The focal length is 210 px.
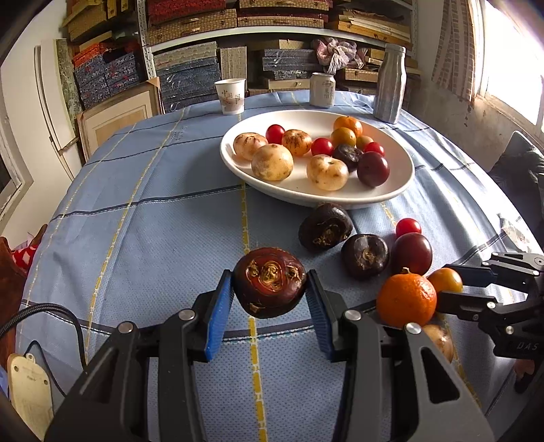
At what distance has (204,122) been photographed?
413mm

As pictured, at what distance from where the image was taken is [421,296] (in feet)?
0.328

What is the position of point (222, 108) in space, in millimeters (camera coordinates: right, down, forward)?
(-111, -276, 438)

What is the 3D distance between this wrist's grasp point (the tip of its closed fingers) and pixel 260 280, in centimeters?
2.4

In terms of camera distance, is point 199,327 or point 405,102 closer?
point 199,327

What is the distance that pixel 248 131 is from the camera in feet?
0.967

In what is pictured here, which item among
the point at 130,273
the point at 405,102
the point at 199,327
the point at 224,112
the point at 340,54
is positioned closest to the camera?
the point at 199,327

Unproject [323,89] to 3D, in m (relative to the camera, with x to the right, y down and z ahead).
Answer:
(0.132, -0.327, 0.419)

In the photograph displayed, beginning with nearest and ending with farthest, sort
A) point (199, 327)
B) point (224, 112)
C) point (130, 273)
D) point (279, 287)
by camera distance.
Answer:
point (199, 327) → point (279, 287) → point (130, 273) → point (224, 112)

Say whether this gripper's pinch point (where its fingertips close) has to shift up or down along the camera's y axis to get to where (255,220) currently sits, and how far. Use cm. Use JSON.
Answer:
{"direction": "up", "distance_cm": 3.8}

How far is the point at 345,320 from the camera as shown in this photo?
73 mm

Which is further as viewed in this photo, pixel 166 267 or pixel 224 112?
pixel 224 112

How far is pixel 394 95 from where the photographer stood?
1.187ft

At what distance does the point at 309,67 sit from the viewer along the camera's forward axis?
3.458 feet

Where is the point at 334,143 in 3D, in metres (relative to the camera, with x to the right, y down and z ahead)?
(0.091, -0.112, 0.264)

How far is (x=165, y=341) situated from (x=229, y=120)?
0.447 metres

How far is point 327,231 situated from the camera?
0.158m

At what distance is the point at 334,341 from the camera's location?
0.218 feet

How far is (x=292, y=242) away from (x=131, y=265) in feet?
0.524

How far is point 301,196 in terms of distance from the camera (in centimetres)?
17.2

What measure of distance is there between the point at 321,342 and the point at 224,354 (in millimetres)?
80

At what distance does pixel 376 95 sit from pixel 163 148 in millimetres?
500

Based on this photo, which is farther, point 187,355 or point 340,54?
point 340,54

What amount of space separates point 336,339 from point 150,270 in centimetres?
16.9

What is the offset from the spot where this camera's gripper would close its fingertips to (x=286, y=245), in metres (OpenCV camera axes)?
(0.016, -0.016, 0.053)

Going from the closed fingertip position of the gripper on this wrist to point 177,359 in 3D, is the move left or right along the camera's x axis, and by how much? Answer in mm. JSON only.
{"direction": "left", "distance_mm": 29}

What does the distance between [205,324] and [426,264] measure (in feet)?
0.535
